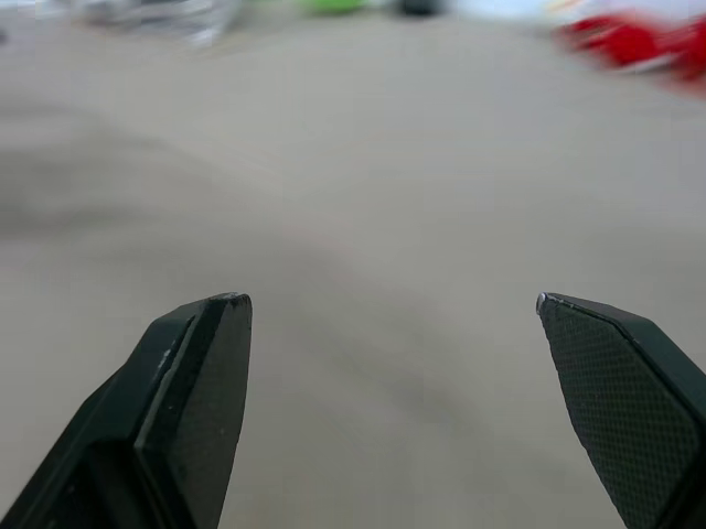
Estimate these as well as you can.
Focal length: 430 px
From this vantage point, how far off is the spot at pixel (666, 412) in millimeters? Answer in JSON.
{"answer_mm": 61}
How far is the spot at pixel (619, 510) from where the picture was taken in millimeters? Answer in JSON.
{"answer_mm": 72}
Quick one: depth of the spot at pixel (611, 456) in millimeters? Answer in JSON.
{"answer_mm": 74}
Guess how far the spot at pixel (576, 403) is from the lens. Give it in millimeters. Answer in JSON.
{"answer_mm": 87}
